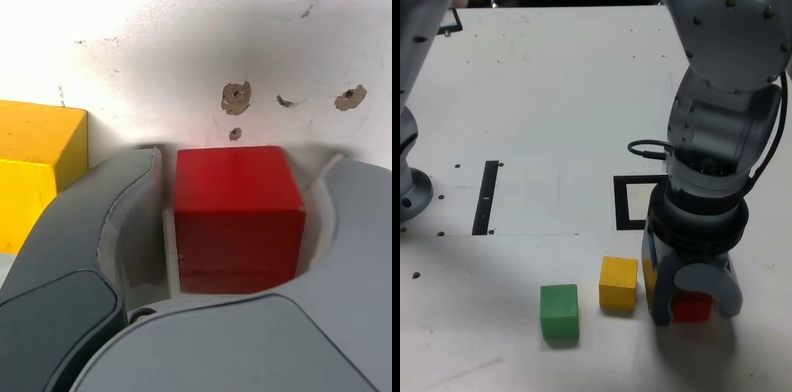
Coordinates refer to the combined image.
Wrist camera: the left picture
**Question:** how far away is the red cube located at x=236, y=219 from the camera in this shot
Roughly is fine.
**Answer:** About 11cm.

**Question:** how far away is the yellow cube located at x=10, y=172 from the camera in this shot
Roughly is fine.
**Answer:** About 10cm.

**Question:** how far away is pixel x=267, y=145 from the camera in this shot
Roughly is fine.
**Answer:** About 14cm.

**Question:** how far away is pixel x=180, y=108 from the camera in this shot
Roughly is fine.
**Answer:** About 13cm.

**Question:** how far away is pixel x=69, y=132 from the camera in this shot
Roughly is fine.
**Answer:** About 12cm.

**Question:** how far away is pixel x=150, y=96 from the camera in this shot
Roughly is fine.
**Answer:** About 13cm.

